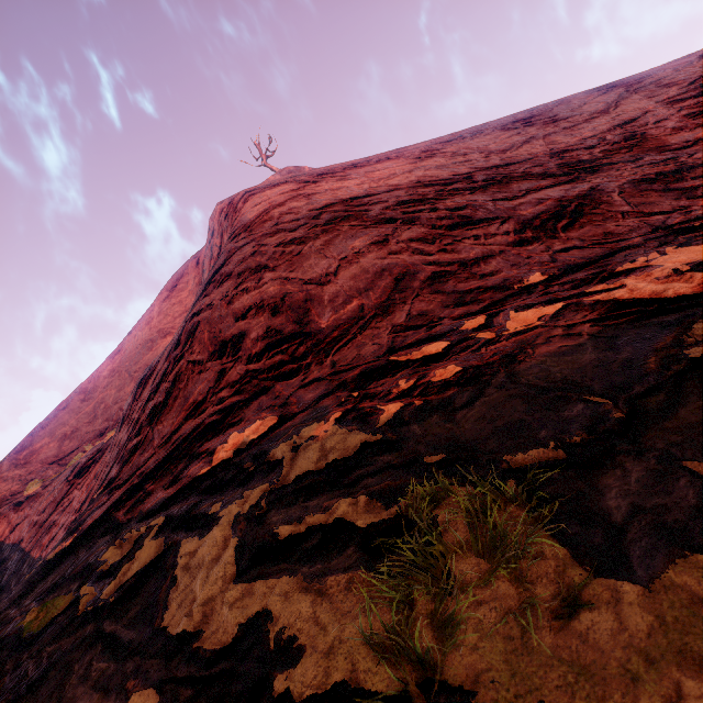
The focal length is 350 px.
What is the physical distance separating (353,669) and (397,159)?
1087cm

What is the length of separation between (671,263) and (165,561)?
3827 millimetres

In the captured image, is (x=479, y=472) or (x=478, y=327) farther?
(x=478, y=327)

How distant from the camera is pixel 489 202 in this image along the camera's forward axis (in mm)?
5145

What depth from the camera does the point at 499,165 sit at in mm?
7262

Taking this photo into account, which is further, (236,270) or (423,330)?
(236,270)

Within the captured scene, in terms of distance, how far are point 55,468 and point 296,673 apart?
1709cm

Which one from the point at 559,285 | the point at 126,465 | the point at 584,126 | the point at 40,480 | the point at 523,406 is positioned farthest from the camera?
the point at 40,480

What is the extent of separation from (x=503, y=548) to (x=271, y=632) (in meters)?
0.80

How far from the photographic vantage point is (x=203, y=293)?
20.0 ft

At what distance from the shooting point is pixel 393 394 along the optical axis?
230 cm

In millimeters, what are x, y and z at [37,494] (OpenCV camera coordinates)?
(-10086, 4610, 11305)

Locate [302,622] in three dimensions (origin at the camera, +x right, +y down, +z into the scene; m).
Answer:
(-0.16, 0.88, 1.14)

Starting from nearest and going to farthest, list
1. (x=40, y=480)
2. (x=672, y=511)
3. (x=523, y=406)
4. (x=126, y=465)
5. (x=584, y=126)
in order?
(x=672, y=511), (x=523, y=406), (x=126, y=465), (x=584, y=126), (x=40, y=480)

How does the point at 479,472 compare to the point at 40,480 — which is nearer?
the point at 479,472

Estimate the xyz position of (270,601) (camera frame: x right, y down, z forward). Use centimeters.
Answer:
(-29, 89, 126)

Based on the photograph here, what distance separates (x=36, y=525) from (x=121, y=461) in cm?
783

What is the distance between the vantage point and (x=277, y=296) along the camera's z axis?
15.9 ft

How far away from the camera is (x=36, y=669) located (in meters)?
1.74

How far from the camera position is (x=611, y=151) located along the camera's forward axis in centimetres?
645

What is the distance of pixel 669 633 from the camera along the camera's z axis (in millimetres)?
728

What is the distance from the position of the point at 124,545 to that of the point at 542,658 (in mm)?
2715

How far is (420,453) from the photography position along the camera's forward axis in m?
1.63
